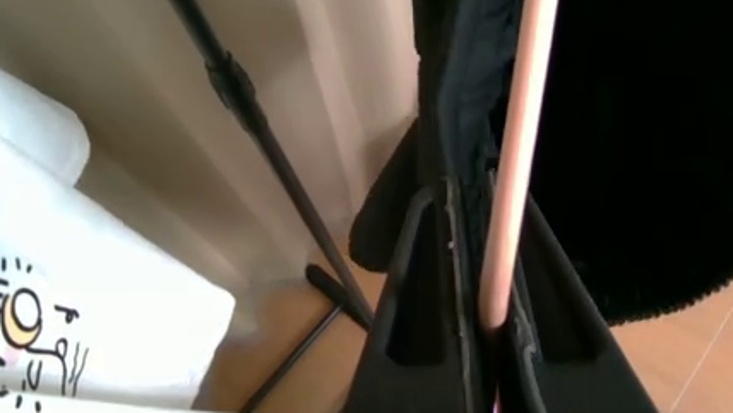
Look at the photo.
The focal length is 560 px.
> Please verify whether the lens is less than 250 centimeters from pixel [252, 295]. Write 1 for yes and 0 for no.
1
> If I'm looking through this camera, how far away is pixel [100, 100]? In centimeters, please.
About 69.1 centimeters.
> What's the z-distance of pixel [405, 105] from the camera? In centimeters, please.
That's 118.2 centimeters.
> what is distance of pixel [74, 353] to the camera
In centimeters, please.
I'd say 61.5 centimeters.
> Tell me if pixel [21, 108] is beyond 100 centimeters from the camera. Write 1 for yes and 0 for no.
0
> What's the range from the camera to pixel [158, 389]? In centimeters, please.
It's roughly 77.6 centimeters from the lens.
